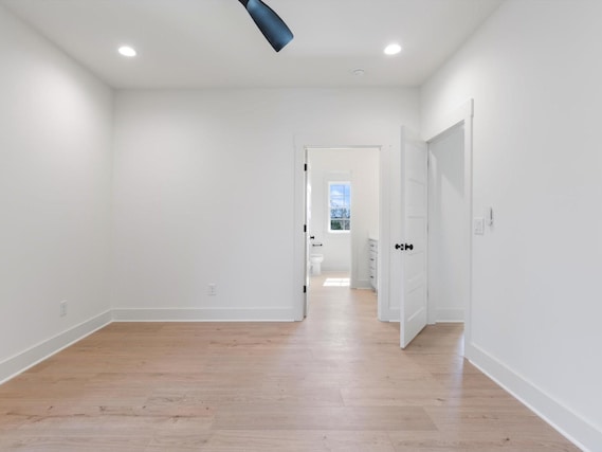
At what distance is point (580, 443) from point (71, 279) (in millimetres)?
3750

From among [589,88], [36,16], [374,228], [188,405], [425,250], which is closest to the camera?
[589,88]

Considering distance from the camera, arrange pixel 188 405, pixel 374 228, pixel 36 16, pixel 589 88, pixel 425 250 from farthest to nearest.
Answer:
pixel 374 228
pixel 425 250
pixel 36 16
pixel 188 405
pixel 589 88

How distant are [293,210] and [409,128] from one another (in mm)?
1442

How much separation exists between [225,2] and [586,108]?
7.13ft

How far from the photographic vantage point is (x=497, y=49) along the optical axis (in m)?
2.39

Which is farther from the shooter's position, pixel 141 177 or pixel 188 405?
pixel 141 177

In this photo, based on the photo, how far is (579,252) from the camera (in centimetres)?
171

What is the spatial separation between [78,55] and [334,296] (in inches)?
161

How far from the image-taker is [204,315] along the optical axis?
3.77 m

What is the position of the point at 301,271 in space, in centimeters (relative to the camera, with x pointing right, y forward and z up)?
(0, 377, -50)

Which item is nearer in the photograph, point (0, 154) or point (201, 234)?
point (0, 154)

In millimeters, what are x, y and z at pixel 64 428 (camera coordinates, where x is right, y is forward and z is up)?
(-1244, 1785, -1060)

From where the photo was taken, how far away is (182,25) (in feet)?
8.39

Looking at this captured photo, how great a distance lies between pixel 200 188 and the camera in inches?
148

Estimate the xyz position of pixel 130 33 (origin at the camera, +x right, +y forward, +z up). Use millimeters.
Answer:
(-1323, 2650, 1494)

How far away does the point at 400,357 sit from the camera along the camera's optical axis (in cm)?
277

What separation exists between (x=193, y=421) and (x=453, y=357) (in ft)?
6.66

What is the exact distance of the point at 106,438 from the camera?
67.0 inches

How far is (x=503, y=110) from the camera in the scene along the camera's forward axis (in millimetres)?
2328

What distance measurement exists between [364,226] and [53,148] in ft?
14.5

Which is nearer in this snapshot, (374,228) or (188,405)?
(188,405)

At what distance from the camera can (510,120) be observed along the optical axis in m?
2.25
